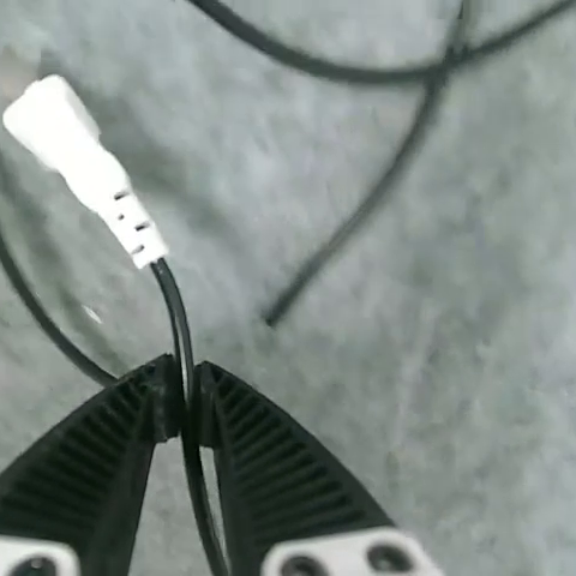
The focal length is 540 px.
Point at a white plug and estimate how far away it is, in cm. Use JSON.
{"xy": [81, 162], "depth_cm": 10.1}
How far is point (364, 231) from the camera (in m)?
0.145
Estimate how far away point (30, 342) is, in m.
0.144
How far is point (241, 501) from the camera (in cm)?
8.7
